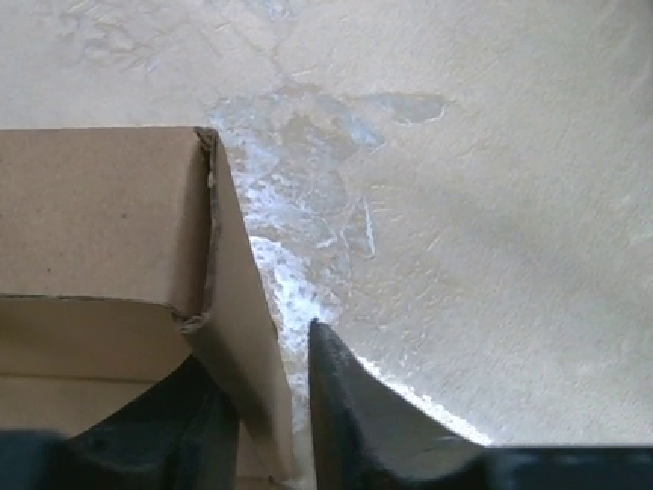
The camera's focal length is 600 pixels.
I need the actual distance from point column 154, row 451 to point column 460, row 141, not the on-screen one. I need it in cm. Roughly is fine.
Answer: 18 cm
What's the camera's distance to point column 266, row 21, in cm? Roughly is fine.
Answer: 25 cm
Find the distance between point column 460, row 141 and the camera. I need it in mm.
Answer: 227 mm
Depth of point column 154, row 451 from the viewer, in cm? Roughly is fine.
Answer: 7 cm
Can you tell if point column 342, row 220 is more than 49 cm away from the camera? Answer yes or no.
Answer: no
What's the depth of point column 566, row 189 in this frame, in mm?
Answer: 220 mm
